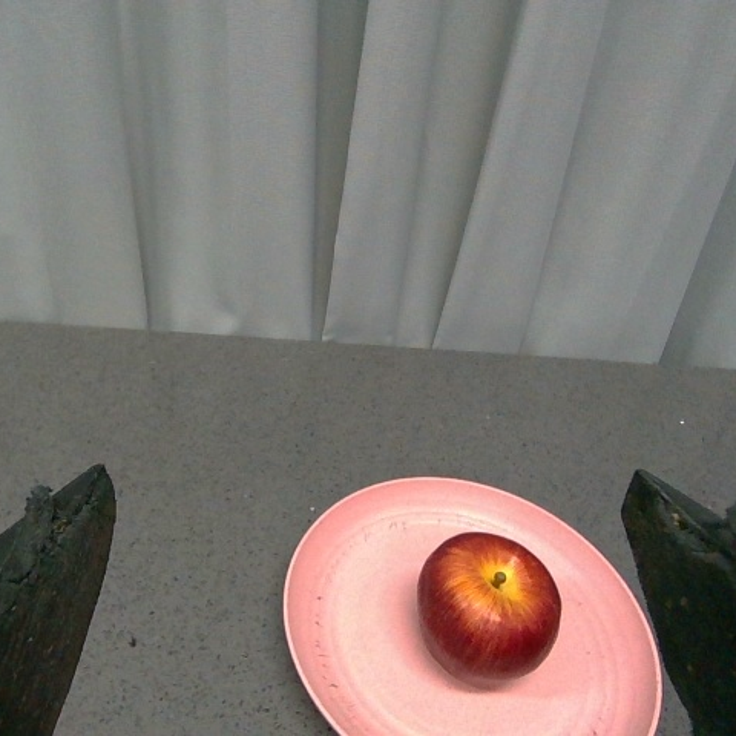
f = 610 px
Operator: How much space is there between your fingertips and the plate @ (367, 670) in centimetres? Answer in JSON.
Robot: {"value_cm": 30.6}
